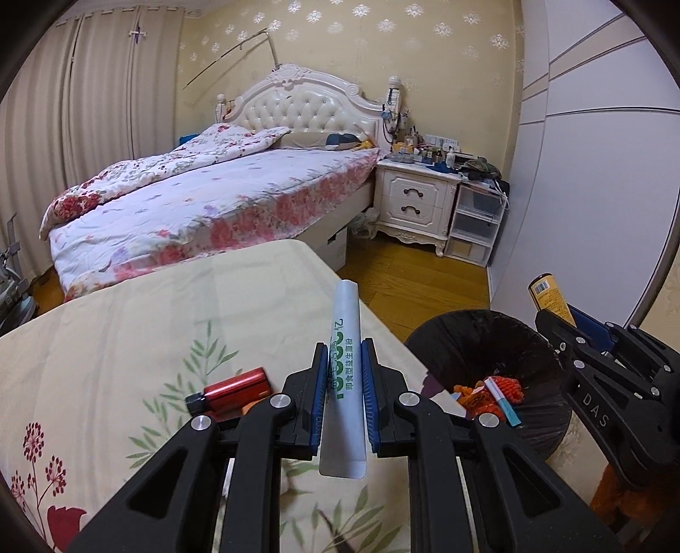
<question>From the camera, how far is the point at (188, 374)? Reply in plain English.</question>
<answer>It's 19.8 cm away.</answer>
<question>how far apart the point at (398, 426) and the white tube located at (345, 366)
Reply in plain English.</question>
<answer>It comes to 4.2 cm.</answer>
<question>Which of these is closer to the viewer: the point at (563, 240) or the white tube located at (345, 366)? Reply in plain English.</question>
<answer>The white tube located at (345, 366) is closest.</answer>
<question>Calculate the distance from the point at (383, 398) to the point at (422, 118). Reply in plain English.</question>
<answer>Around 205.4 cm, point to point.</answer>
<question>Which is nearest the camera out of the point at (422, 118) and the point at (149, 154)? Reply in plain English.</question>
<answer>The point at (422, 118).</answer>
